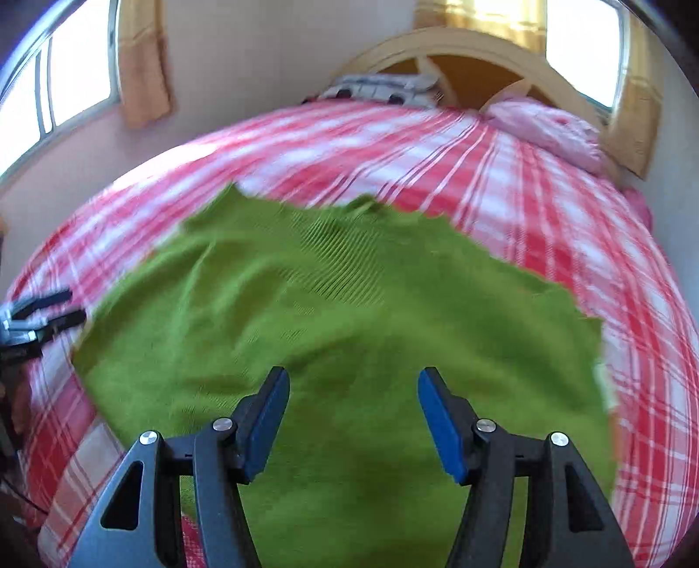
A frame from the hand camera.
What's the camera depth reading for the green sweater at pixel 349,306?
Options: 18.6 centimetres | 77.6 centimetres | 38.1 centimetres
18.6 centimetres
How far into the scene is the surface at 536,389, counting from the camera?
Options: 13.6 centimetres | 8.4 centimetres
13.6 centimetres
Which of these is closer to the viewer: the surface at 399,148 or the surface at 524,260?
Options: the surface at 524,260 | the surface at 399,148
the surface at 524,260
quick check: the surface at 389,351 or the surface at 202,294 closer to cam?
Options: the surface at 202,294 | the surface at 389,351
the surface at 389,351
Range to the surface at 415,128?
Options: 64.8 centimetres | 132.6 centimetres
64.8 centimetres
